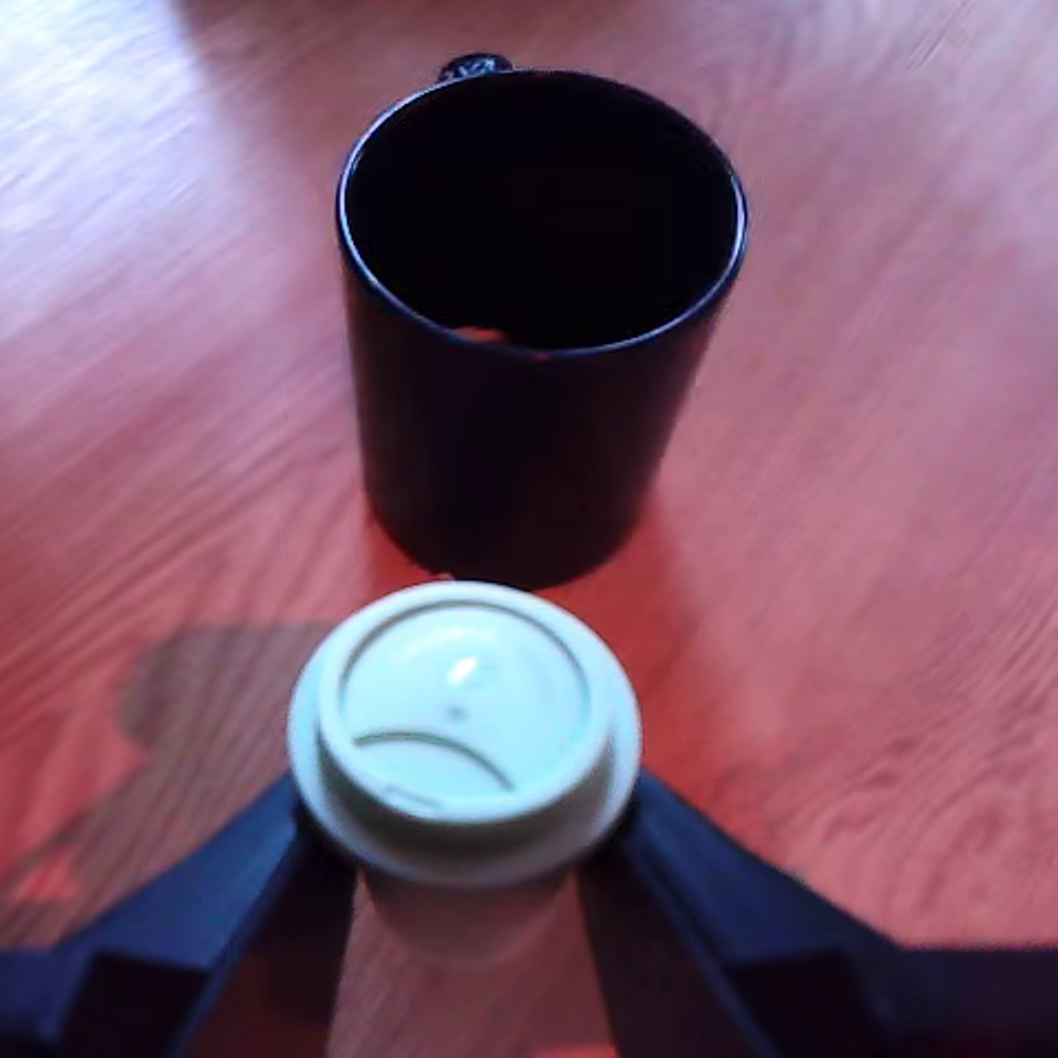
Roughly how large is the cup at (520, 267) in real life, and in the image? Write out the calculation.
Physical size ≈ 12.1 cm
Edges: (404, 551), (599, 77)
Size in the image = √((599 - 404)² + (551 - 77)²) = 513 px
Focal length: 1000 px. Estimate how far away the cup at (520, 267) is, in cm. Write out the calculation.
Distance = focal length · physical size / size in the image = 1000 · 12.1 / 513 = 23.6 cm
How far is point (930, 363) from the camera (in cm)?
30.2
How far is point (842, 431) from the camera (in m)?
0.289
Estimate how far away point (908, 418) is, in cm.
29.2
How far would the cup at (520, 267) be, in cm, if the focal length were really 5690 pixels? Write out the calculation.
Distance = focal length · physical size / size in the image = 5690 · 12.1 / 513 = 134.2 cm
